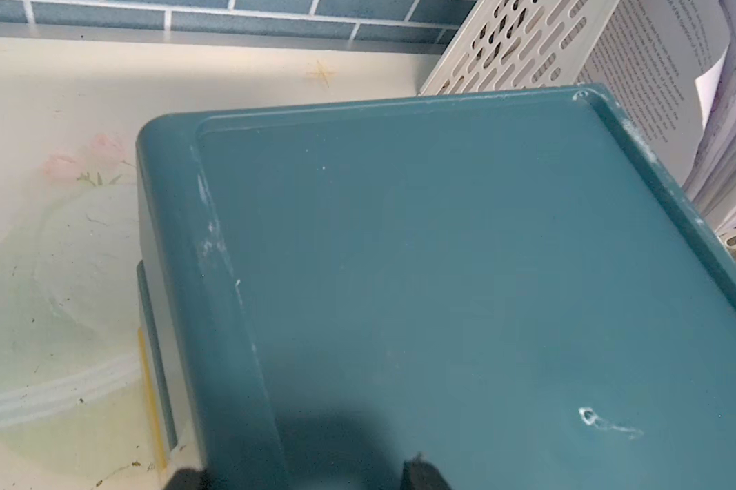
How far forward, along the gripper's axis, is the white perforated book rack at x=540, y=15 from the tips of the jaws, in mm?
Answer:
322 mm
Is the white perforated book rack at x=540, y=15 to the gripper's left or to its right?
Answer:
right
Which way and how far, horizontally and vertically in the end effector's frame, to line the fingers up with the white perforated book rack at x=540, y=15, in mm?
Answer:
185 mm right / 48 mm up
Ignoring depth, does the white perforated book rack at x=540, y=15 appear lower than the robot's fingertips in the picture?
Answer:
no
